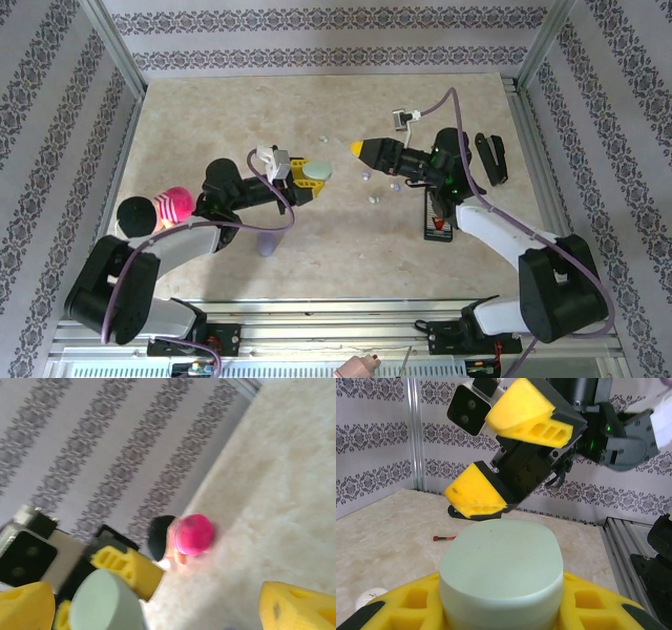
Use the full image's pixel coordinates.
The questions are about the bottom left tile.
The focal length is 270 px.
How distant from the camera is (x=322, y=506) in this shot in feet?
1.264

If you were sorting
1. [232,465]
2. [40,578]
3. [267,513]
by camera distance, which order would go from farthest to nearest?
1. [232,465]
2. [267,513]
3. [40,578]

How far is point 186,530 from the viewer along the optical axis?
55.3 cm

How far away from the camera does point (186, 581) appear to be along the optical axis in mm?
571

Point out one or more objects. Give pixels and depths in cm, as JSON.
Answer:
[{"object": "case", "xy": [104, 611], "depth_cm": 14.6}]

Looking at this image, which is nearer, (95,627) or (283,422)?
(95,627)

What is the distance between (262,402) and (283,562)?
48.0 centimetres

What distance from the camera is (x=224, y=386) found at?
0.785m

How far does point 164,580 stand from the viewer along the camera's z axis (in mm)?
652

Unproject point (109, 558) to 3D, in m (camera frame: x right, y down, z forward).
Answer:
(-0.045, 0.042, 0.200)

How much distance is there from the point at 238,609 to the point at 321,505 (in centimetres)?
19.6

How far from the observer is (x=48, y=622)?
0.295ft

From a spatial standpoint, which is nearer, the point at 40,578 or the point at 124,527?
the point at 40,578

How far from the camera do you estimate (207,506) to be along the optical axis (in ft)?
2.182

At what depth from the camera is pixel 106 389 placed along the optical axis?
689mm

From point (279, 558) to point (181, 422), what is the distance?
50.1 centimetres

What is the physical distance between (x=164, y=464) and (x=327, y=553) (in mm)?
513

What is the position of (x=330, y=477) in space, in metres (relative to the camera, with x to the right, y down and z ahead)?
(0.240, -0.040, 0.401)
